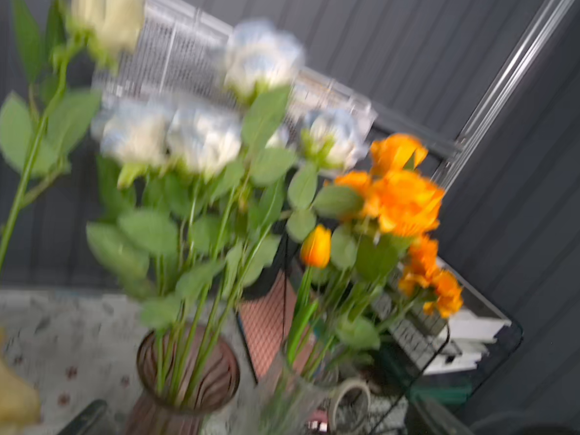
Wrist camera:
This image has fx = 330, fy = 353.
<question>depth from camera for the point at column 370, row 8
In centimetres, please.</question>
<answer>About 55.7 centimetres.</answer>
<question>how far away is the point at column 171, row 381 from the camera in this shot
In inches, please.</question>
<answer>11.9 inches or so.</answer>
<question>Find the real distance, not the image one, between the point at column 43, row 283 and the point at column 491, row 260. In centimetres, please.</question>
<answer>~87.5 centimetres</answer>
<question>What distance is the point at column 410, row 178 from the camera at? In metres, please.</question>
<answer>Roughly 0.359 metres.</answer>
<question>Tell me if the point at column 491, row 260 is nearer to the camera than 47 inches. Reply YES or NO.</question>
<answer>YES</answer>
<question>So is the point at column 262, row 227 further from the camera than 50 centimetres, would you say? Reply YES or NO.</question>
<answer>NO</answer>
